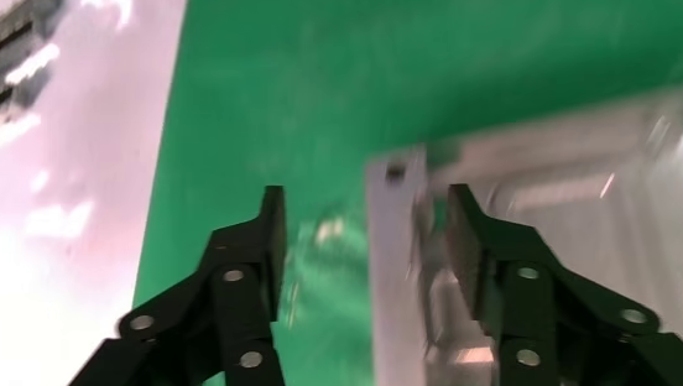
(1) What's the z-distance of the plate seen at (572, 194) from the camera?
Solution: 19.5 centimeters.
(2) Please tell me whether the point at (464, 6) or the point at (389, 347) is farther from the camera.
Solution: The point at (464, 6).
(3) Is the point at (309, 187) further away from the camera than the point at (658, 130)? Answer yes or no.
Solution: Yes.
(4) depth of the point at (541, 220)
Solution: 19.6 centimeters.
(5) Distance of the point at (314, 349) from camera < 40 centimeters? Answer yes or no.
Solution: Yes.
(6) what's the real distance the plate seen at (572, 194) to the point at (535, 199)
Solution: 1.3 centimeters.
(7) How far is the point at (535, 199) from where the picture was taken?
Solution: 20.0 centimeters.
